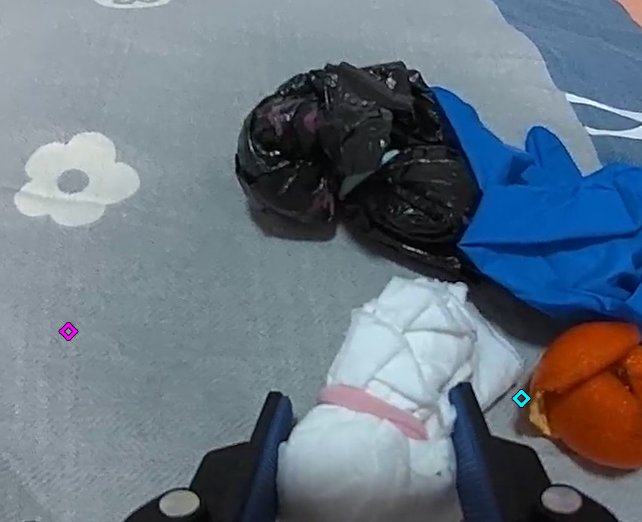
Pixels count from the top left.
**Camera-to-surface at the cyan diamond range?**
In this image, the depth of the surface at the cyan diamond is roughly 13.9 centimetres.

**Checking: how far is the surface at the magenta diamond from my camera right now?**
The surface at the magenta diamond has a depth from the camera of 14.1 centimetres.

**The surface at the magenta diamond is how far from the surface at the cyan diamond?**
The segment joining the surface at the cyan diamond and the surface at the magenta diamond has a length of 13.5 centimetres.

